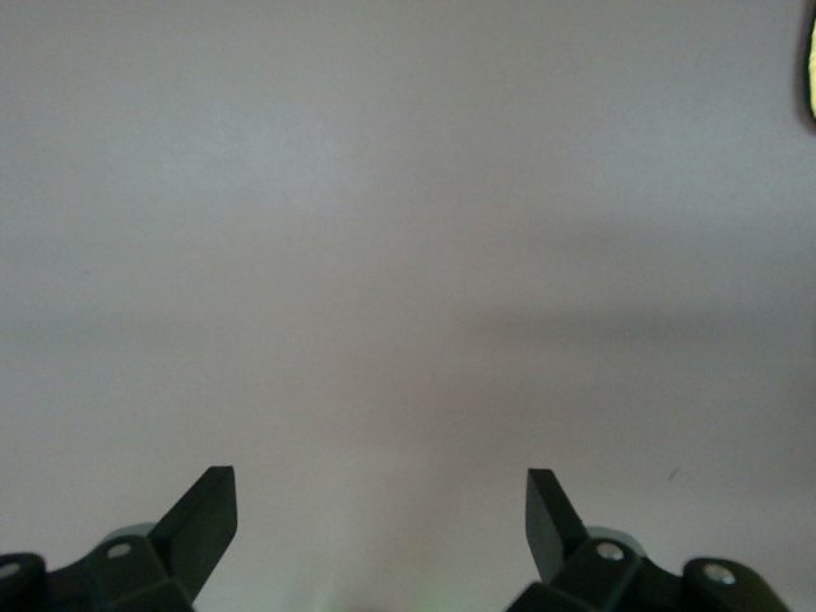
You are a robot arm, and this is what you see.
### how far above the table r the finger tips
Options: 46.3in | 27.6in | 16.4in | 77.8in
16.4in

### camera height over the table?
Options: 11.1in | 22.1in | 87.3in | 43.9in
22.1in

